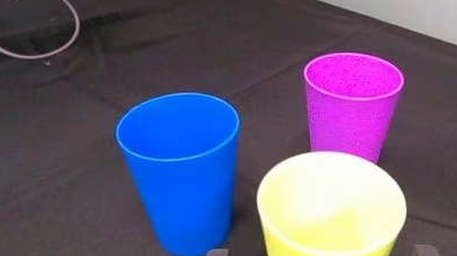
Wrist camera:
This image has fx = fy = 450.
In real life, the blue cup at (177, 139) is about 9 cm long.
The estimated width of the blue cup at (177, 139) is 5 cm.
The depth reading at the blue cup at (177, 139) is 28 cm.
